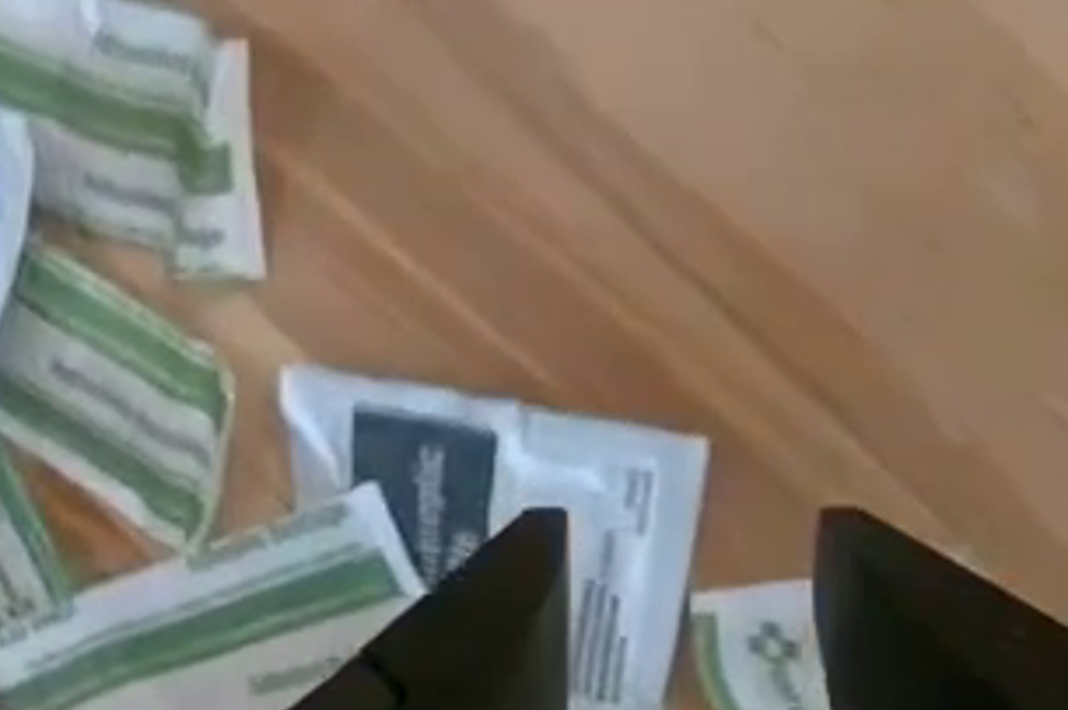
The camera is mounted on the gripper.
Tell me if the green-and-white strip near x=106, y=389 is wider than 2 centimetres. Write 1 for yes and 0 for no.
1
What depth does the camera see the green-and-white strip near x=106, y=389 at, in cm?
16.0 centimetres
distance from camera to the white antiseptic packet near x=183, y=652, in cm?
16.6 centimetres
